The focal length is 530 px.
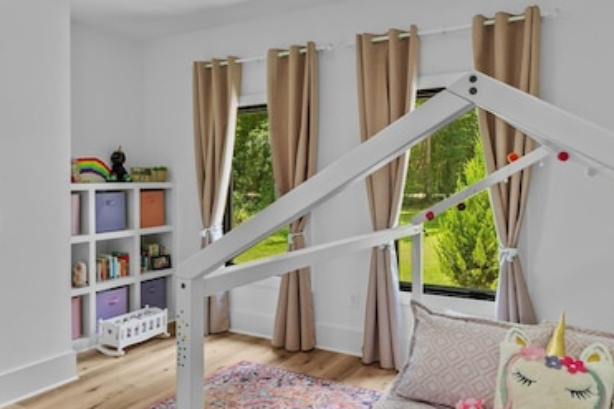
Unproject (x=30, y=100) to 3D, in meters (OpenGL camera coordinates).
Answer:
(-1.67, 0.63, -3.13)

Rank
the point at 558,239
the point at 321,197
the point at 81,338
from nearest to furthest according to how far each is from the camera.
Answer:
the point at 321,197 → the point at 558,239 → the point at 81,338

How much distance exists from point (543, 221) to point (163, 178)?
308 cm

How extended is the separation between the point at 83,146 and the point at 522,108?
405cm

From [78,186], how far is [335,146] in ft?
6.17

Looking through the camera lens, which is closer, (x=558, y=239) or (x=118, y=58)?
(x=558, y=239)

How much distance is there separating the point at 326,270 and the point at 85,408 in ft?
6.09

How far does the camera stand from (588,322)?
316 cm

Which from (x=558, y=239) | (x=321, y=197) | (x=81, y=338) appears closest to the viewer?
(x=321, y=197)

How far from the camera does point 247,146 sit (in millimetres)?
4561

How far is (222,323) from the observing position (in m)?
4.48

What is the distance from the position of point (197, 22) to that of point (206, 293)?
3550 millimetres

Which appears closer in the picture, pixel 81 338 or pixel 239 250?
pixel 239 250

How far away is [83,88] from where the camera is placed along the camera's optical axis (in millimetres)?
4301

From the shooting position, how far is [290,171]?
400 centimetres

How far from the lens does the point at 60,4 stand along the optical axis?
3267mm

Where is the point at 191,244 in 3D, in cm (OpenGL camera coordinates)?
(-103, -35, -468)

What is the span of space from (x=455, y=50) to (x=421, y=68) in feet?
0.82

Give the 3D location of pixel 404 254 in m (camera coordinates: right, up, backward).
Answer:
(0.71, -0.36, -3.96)

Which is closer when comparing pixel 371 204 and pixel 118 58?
pixel 371 204

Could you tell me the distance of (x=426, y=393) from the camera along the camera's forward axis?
1.99 m

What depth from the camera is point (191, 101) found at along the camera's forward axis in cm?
459

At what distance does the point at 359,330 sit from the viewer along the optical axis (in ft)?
12.8
